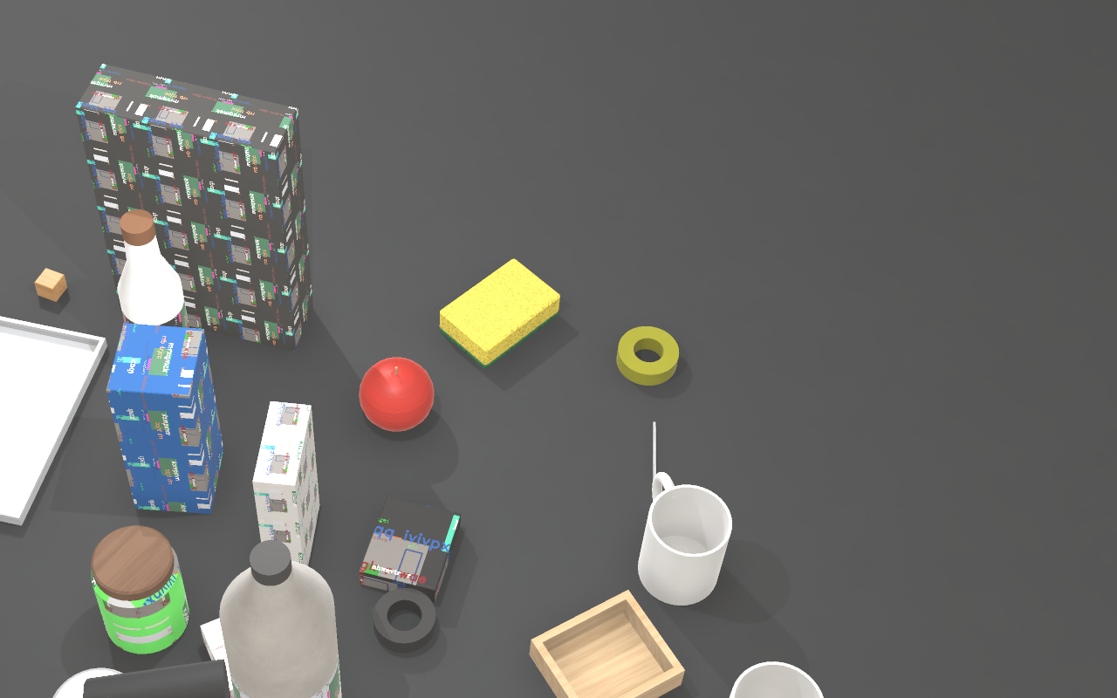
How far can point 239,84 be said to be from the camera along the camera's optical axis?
6.419ft

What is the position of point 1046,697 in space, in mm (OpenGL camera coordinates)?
(454, -324, -1536)

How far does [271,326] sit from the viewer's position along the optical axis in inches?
66.76

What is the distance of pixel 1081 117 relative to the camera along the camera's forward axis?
79.61 inches

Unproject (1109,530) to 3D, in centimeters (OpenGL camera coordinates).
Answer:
(55.2, -18.1, -165.5)

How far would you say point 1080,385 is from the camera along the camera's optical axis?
1.766m

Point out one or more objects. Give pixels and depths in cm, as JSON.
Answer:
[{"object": "tray", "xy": [607, 654], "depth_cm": 152.8}]

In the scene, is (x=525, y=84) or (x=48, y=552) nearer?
(x=48, y=552)

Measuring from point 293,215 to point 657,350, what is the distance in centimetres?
41.3

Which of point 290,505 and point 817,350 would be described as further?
point 817,350

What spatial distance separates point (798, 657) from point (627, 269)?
491mm

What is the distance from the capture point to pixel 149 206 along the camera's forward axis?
1.592 metres

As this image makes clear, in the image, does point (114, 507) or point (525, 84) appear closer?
point (114, 507)

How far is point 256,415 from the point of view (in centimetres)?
166.8

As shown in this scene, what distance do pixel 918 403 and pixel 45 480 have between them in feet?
2.917

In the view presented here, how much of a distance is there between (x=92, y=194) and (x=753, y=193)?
2.450 feet

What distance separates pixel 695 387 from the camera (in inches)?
68.03

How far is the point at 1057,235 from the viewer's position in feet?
6.227
